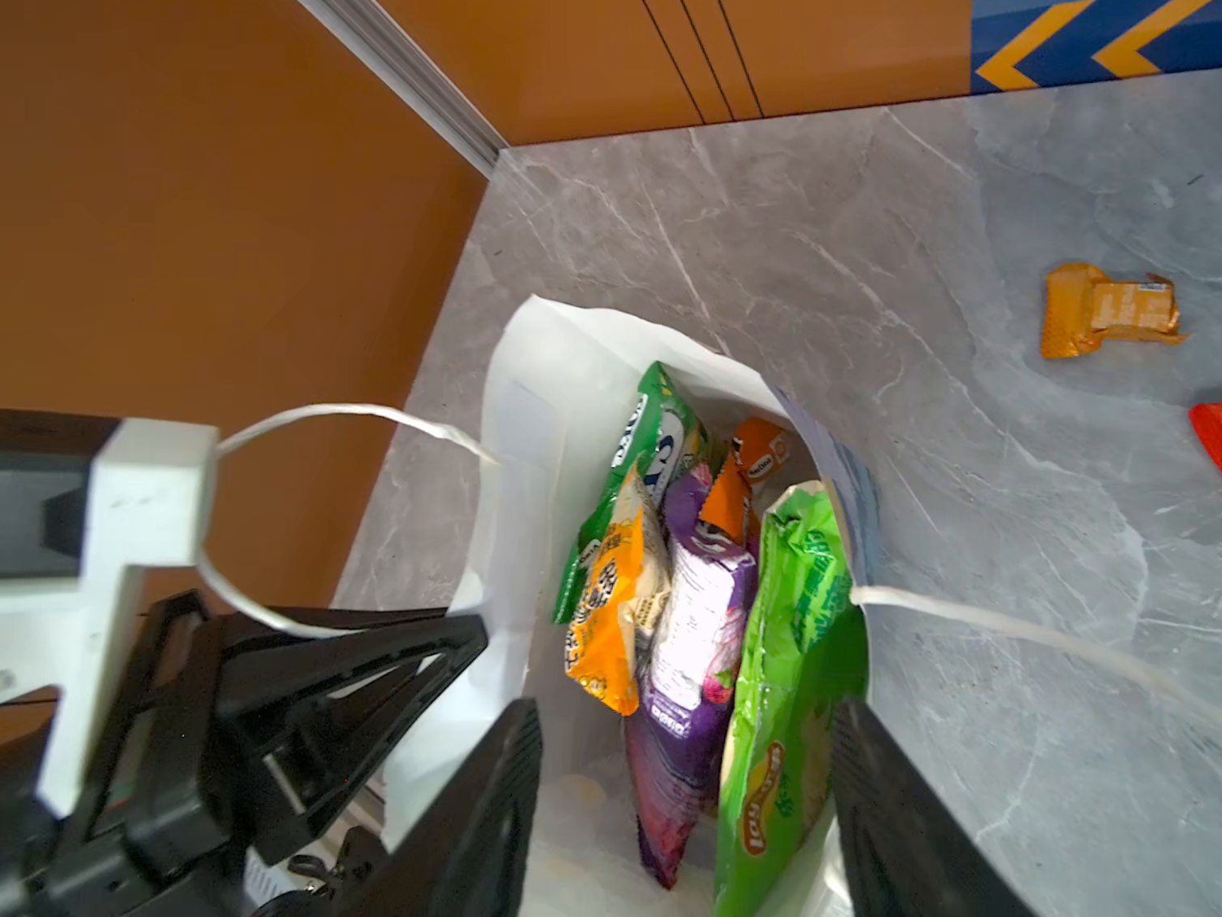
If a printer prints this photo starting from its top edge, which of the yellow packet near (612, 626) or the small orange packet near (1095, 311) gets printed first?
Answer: The small orange packet
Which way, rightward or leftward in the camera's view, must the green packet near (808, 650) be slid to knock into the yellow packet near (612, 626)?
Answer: Leftward
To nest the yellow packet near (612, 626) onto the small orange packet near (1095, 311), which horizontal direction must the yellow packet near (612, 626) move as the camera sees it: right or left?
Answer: Right
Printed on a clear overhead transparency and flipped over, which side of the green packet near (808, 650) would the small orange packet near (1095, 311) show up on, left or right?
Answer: Left
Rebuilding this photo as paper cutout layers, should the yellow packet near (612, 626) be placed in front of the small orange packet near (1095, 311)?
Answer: Yes
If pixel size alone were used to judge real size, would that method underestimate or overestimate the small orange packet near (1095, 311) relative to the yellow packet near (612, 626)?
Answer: Underestimate
